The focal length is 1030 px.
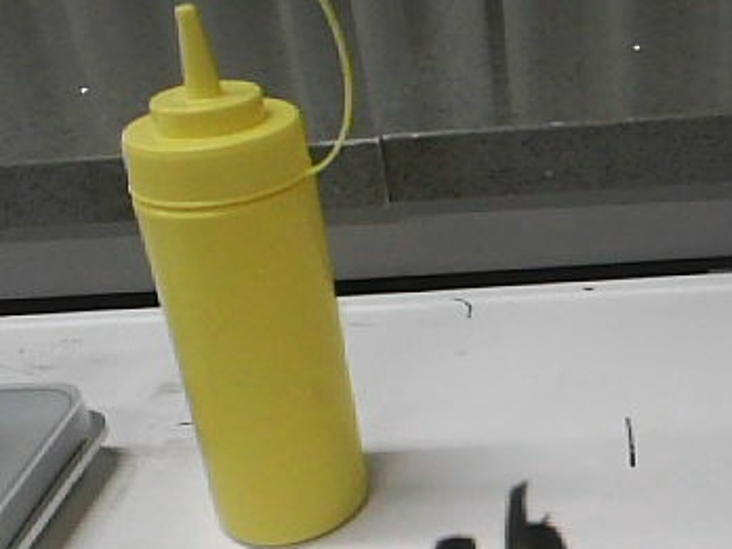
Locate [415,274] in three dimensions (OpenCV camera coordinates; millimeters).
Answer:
(29, 0, 614)

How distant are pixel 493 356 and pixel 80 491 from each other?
0.204 meters

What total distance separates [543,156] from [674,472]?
204 millimetres

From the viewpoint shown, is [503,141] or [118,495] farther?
[503,141]

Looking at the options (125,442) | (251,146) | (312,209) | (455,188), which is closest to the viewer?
(251,146)

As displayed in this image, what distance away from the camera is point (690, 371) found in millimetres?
483

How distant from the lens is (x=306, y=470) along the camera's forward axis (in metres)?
0.401

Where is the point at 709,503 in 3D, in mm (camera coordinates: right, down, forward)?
(135, 90, 392)

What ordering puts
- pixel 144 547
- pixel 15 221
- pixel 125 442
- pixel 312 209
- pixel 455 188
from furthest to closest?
1. pixel 15 221
2. pixel 455 188
3. pixel 125 442
4. pixel 144 547
5. pixel 312 209

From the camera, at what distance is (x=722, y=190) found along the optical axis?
1.831ft

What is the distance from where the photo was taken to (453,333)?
1.817 feet

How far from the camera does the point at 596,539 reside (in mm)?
384

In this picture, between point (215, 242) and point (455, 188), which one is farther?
point (455, 188)

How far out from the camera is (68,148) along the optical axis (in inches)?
24.71

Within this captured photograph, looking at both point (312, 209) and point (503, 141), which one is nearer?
point (312, 209)

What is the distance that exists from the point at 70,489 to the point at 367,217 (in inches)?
8.82

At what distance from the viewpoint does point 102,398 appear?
0.548 metres

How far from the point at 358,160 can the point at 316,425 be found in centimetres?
21.2

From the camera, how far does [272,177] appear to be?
35.5 centimetres

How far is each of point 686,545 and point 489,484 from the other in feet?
0.292

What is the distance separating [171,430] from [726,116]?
32.2cm

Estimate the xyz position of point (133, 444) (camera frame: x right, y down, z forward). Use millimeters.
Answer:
(-108, 80, 499)

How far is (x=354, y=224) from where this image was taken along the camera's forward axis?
1.987ft
